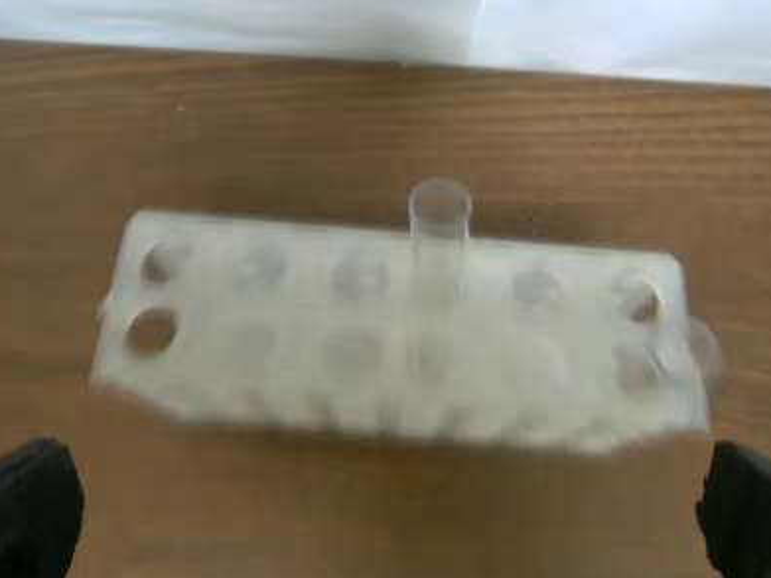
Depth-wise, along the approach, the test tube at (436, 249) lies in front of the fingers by 11.2 cm.
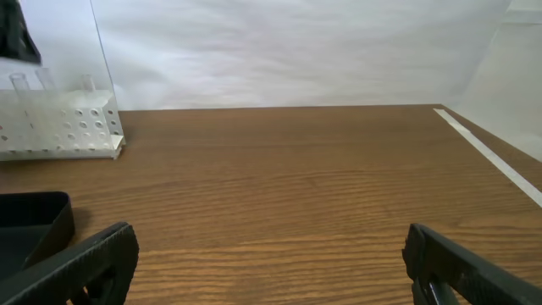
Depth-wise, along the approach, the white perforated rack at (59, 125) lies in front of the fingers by 27.0 cm.
